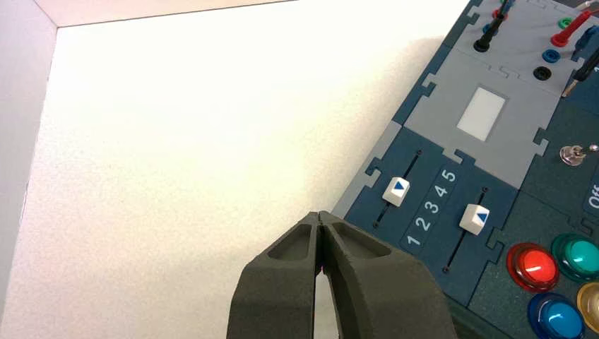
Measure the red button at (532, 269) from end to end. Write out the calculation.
Physical size ≈ 3.1 cm
Endpoints: (532, 244), (532, 291)
Size in the image = 291 − 244 = 47 px
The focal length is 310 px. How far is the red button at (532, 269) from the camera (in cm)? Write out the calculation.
Distance from the camera = focal length × physical size / size in the image = 310 × 3.1 / 47 = 20.4 cm
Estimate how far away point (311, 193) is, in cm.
31.7
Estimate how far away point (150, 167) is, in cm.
33.1
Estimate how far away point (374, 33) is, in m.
0.39
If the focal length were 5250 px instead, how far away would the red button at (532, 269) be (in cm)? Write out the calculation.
Distance from the camera = focal length × physical size / size in the image = 5250 × 3.1 / 47 = 346.3 cm
